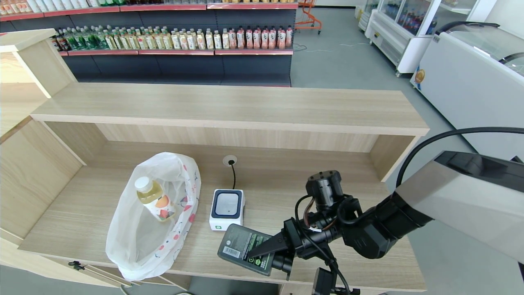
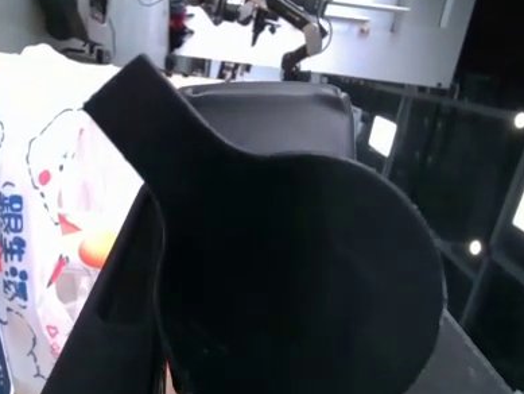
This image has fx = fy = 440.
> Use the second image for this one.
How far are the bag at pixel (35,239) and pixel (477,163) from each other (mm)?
5030
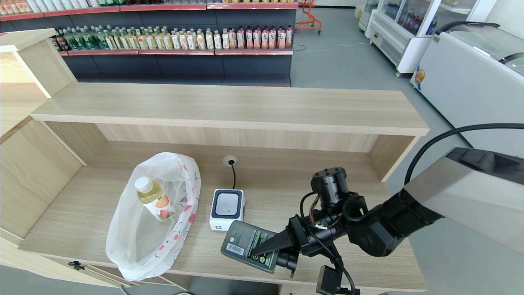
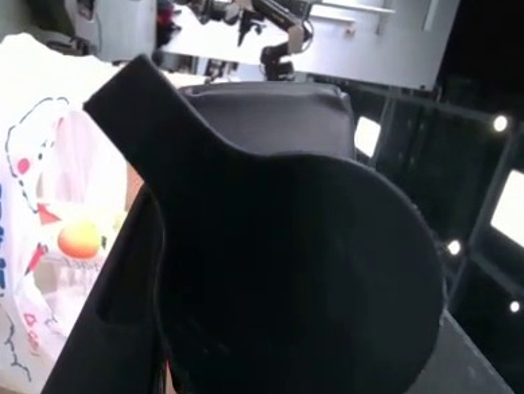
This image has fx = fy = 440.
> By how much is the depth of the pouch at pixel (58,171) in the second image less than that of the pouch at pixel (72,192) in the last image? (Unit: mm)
149
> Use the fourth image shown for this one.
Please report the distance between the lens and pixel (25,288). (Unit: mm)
340
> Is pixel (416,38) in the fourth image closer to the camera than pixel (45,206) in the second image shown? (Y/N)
N
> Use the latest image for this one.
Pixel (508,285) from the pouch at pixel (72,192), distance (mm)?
4122
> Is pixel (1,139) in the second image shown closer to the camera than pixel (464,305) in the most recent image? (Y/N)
Y
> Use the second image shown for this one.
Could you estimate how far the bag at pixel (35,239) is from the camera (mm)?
332
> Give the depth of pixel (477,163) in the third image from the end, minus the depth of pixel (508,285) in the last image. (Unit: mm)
897
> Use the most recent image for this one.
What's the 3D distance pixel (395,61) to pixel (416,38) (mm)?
302
